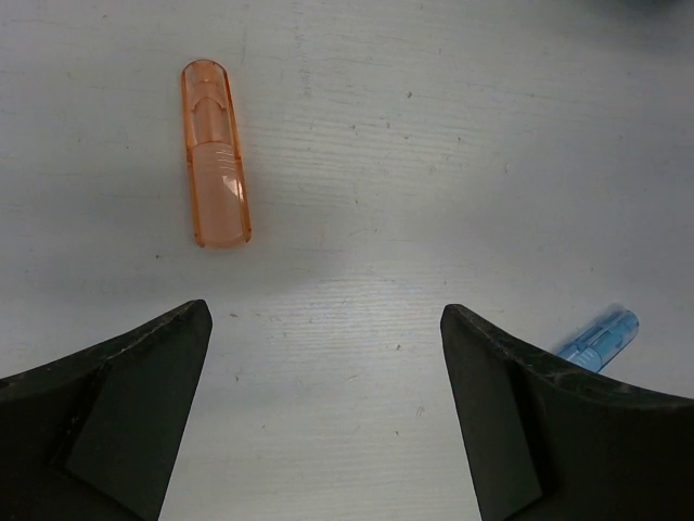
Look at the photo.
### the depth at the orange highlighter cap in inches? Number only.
7.6

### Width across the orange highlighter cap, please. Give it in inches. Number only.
0.9

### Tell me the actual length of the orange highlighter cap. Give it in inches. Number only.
3.3

